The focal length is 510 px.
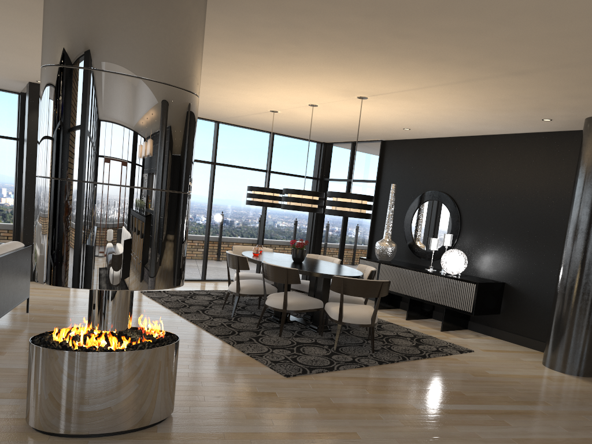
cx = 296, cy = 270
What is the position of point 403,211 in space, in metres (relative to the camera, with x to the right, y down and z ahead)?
(1.75, -0.96, 8.30)

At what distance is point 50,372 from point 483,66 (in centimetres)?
382

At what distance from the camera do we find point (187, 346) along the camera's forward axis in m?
5.03

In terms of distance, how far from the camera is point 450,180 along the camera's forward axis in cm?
758

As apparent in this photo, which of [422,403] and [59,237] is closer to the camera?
[59,237]

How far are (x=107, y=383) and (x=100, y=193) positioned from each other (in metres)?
1.09

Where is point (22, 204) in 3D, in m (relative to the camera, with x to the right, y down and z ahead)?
(-3.90, -0.95, 7.28)

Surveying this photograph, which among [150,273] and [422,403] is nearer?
[150,273]

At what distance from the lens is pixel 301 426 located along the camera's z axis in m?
3.48

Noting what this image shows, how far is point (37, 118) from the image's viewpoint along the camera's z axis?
6.99 metres

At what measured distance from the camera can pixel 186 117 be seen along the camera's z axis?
3.03 m

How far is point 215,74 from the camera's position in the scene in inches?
209

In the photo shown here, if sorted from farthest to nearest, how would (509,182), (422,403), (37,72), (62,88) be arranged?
(509,182) > (37,72) > (422,403) > (62,88)

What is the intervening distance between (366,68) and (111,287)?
2970 mm

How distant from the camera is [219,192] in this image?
8.85 m

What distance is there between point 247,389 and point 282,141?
6.28 m

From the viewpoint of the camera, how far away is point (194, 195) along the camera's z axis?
8.59 metres

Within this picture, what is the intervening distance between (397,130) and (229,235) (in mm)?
3402

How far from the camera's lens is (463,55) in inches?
152

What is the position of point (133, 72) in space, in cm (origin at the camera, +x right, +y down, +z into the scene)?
(-88, -107, 276)

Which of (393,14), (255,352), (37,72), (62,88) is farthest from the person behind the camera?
(37,72)

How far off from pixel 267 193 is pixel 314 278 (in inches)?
55.2

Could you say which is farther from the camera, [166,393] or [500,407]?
[500,407]
